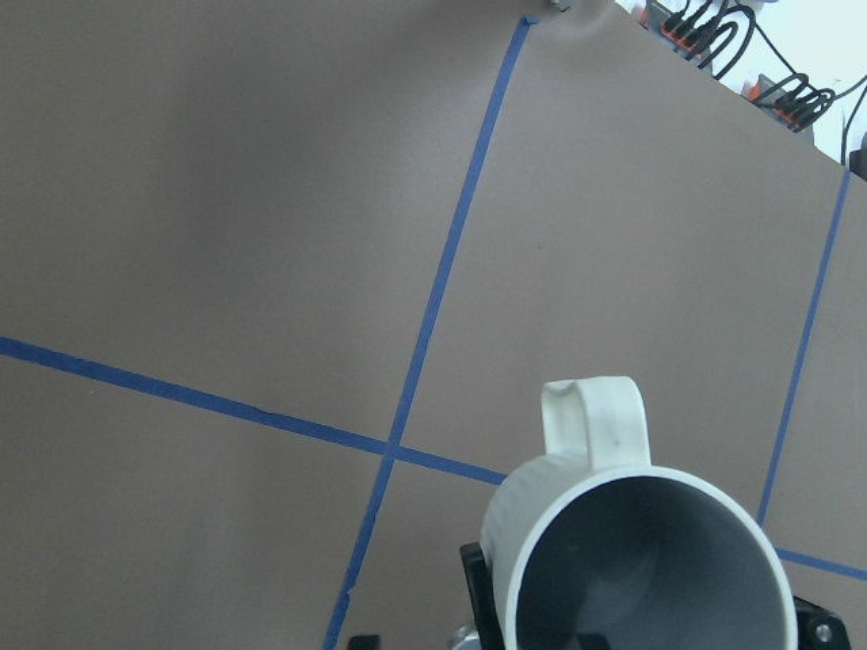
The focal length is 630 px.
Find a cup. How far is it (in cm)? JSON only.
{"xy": [633, 569], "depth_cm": 24.0}
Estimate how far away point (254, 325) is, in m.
0.418
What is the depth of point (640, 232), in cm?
54.7
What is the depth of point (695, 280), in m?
0.574
